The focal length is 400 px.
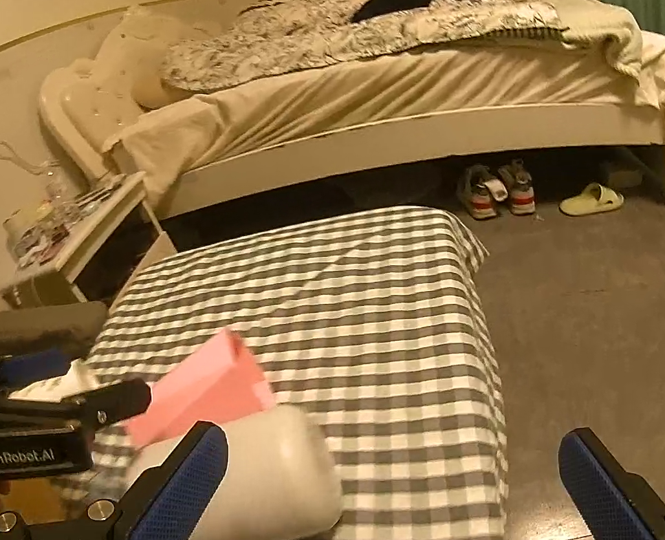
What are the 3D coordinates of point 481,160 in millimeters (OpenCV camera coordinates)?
(505, -392, 1287)

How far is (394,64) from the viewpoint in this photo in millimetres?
969

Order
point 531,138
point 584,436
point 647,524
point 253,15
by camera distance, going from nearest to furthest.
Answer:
point 647,524
point 584,436
point 531,138
point 253,15

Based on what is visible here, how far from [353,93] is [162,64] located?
2.974 ft

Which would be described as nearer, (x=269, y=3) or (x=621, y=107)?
(x=621, y=107)

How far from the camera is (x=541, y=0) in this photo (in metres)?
1.29

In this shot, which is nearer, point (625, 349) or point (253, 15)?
point (625, 349)

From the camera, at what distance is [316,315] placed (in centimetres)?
32.2

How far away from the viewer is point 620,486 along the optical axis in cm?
6.1

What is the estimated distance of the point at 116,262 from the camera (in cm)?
114.5

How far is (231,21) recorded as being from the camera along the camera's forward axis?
87.41 inches

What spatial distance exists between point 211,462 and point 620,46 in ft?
4.03

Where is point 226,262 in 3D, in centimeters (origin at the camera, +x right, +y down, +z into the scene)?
(-11.6, -1.0, 42.7)

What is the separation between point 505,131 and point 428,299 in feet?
2.95

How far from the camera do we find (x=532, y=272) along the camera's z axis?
989 mm

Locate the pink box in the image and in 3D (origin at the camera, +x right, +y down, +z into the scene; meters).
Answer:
(202, 395), at (-0.077, 0.070, 0.215)

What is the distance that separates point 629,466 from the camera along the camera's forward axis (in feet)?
1.70

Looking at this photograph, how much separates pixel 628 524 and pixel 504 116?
1107mm

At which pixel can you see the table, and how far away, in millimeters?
(363, 298), 322 millimeters

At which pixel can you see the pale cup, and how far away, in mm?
[260, 486], 152 mm
